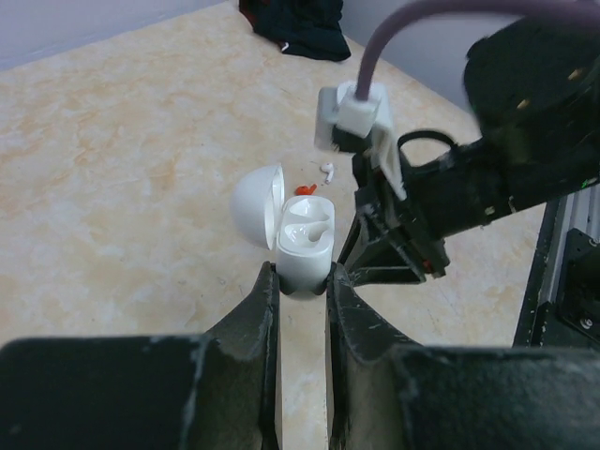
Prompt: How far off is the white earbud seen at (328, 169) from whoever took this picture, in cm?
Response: 50.7cm

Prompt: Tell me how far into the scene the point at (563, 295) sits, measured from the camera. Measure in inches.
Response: 19.4in

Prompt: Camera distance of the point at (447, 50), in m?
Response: 0.716m

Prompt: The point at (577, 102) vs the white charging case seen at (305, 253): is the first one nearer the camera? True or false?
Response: false

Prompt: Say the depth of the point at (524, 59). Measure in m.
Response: 0.171m

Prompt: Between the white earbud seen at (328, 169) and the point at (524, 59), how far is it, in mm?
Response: 344mm

